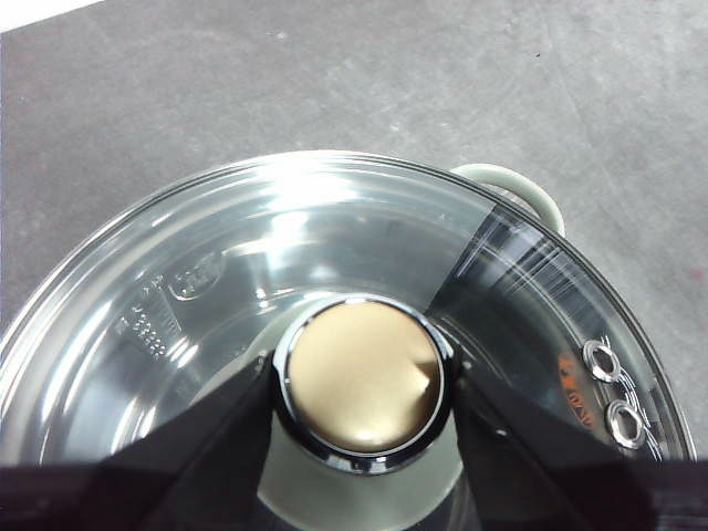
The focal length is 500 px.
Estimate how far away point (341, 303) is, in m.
0.129
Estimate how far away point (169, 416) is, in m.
0.217
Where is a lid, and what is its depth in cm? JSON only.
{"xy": [195, 281], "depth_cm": 21.6}
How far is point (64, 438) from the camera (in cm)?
17.9
